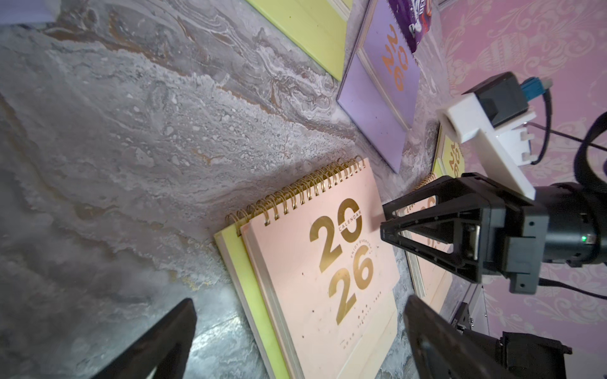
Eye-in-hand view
The horizontal offset in the image from the tool tip to the purple snack packet is 18.2 cm to the right.
The forward offset of the purple snack packet from the gripper's fingertips along the gripper's axis is 36.7 cm.
Judging by the wrist camera, the tool tip reaches alignment with the purple snack packet by moving up.
